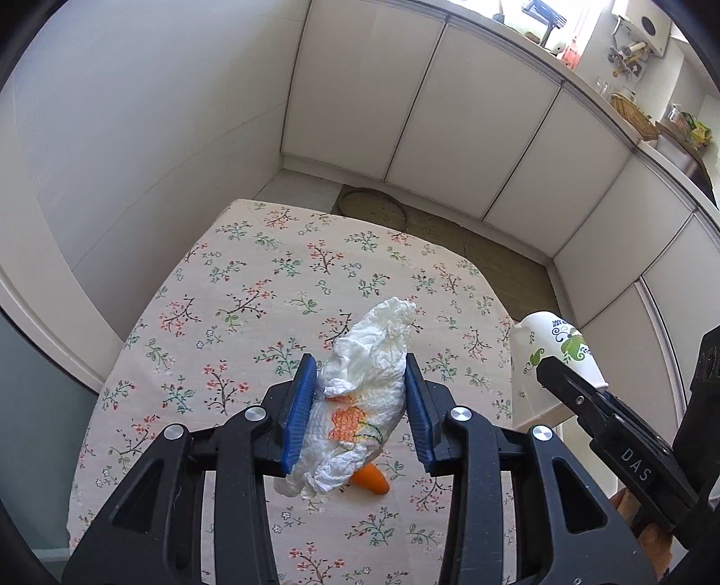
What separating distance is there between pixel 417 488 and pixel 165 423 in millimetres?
273

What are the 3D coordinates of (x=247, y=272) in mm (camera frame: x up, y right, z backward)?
(28, -148, -348)

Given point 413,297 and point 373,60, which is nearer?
point 413,297

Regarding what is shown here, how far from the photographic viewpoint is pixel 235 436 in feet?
0.213

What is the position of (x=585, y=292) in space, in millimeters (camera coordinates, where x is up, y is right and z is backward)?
(7, 827, -770)

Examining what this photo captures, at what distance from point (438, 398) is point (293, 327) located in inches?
9.95

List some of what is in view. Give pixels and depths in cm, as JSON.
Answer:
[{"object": "crumpled napkin", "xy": [360, 396], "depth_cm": 9.9}]

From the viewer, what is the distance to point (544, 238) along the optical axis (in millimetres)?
946

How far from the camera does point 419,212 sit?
101.6 centimetres

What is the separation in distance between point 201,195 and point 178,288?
338 millimetres

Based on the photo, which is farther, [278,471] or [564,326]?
[564,326]

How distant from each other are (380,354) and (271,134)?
2.926 ft

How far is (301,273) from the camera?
0.363 metres

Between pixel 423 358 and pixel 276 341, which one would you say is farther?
pixel 423 358

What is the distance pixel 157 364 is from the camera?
0.794 ft

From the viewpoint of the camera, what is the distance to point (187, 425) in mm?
217

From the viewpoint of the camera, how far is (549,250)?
97.7 centimetres

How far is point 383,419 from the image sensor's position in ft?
0.325
